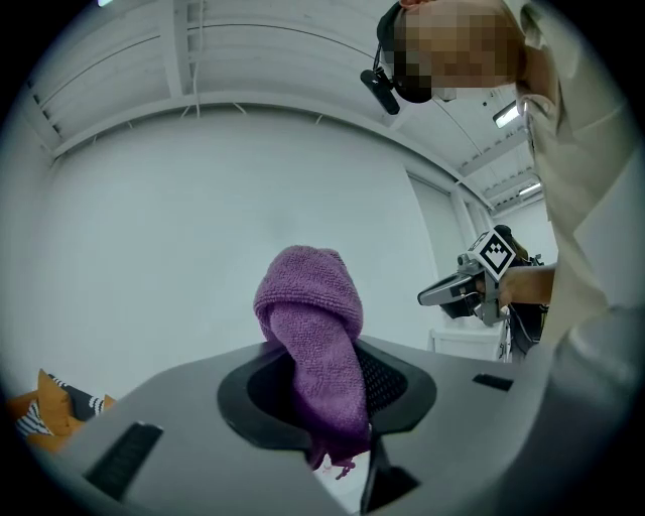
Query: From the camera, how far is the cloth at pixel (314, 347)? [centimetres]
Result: about 7.9 centimetres
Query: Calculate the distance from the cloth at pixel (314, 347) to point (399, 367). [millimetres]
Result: about 46 millimetres
